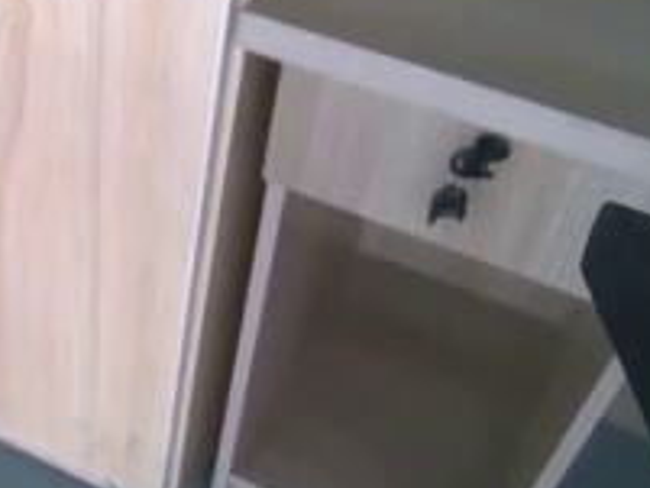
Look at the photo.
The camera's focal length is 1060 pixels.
Q1. Next: pixel (x=282, y=434) or pixel (x=528, y=172), which is closer to the camera?
A) pixel (x=528, y=172) B) pixel (x=282, y=434)
A1. A

Q2. Next: pixel (x=583, y=85) or pixel (x=150, y=431), which is closer to the camera?
A) pixel (x=150, y=431) B) pixel (x=583, y=85)
A2. B

Q3. Next: pixel (x=344, y=466) or pixel (x=357, y=27), which is closer to the camera?
A) pixel (x=357, y=27) B) pixel (x=344, y=466)
A3. A

Q4. Work out how far pixel (x=140, y=24) is from pixel (x=150, y=431).
A) 7.8 inches B) 16.7 inches
A4. B

Q5. I need to know if pixel (x=140, y=24) is closer than 20 inches to the camera.
A) Yes B) No
A5. B

Q6. What's the as-the-crow-flies distance from pixel (x=528, y=172) to pixel (x=583, y=85)?
A) 5.4 inches B) 3.5 inches C) 8.2 inches D) 2.3 inches
A6. D

